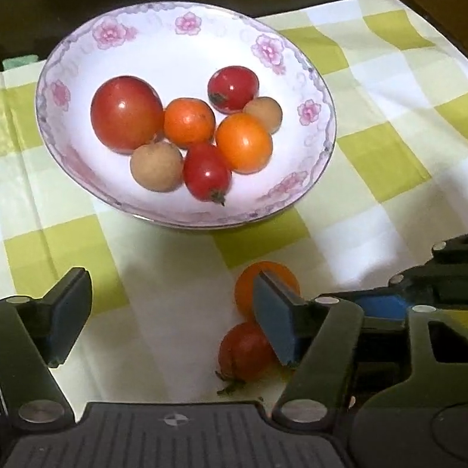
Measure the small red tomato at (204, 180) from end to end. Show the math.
True span ≈ 3.1 cm
Opposite edges: (201, 200), (212, 145)
Span in the image = √((212 − 201)² + (200 − 145)²) = 56 px
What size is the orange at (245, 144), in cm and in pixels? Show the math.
True span ≈ 3.6 cm
Opposite edges: (228, 116), (261, 169)
Span in the image = √((261 − 228)² + (169 − 116)²) = 62 px
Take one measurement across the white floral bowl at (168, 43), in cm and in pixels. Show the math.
True span ≈ 18.3 cm
Opposite edges: (44, 67), (328, 162)
Span in the image = √((328 − 44)² + (162 − 67)²) = 299 px
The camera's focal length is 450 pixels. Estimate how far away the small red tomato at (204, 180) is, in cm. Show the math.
Distance from the camera = focal length × true span ÷ span in the image = 450 × 3.1 ÷ 56 = 24.9 cm
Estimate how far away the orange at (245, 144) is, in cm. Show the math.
Distance from the camera = focal length × true span ÷ span in the image = 450 × 3.6 ÷ 62 = 26.1 cm
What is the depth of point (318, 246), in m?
0.254
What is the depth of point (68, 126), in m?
0.264
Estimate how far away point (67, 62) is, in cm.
28.2
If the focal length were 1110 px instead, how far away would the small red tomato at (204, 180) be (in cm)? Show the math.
Distance from the camera = focal length × true span ÷ span in the image = 1110 × 3.1 ÷ 56 = 61.4 cm
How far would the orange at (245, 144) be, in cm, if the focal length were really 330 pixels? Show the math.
Distance from the camera = focal length × true span ÷ span in the image = 330 × 3.6 ÷ 62 = 19.2 cm
